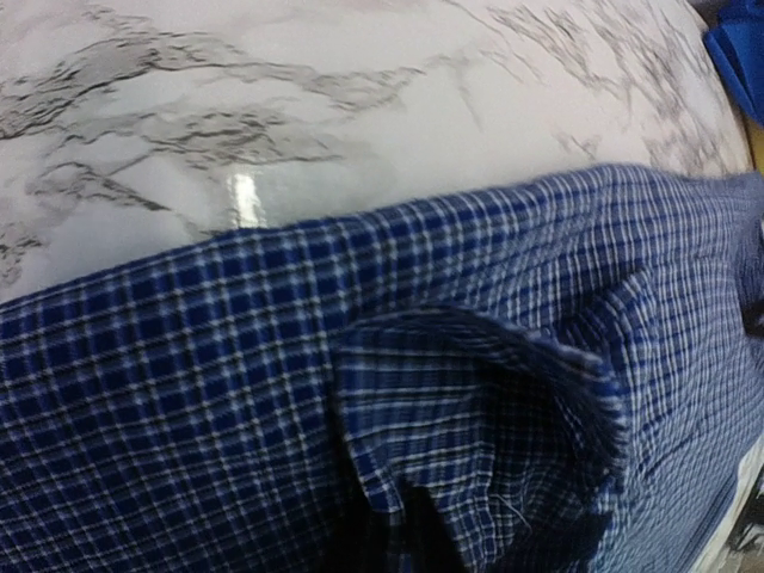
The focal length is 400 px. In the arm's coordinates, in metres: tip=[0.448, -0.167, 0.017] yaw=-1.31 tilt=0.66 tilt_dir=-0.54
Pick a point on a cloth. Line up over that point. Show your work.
Cloth: at (478, 394)
Where the gripper would land: (377, 490)
Gap right in the image ≈ 0.024 m
Gap up in the image ≈ 0.027 m
Image right, in the arm's axes = (cos(yaw), sin(yaw)) = (cos(-1.31), sin(-1.31)) = (0.258, -0.966)
Image up, in the arm's axes = (-sin(yaw), cos(yaw)) = (0.966, 0.258)
Move = gap right · image right + gap up · image up = 0.024 · (0.258, -0.966) + 0.027 · (0.966, 0.258) = (0.032, -0.016) m
Goal = tip + move = (0.448, -0.167) + (0.032, -0.016) = (0.480, -0.183) m
Length of the move = √(0.032² + (-0.016)²) = 0.036 m
Lined up before moving (within 0.02 m)? 0.036 ≥ 0.02, so no
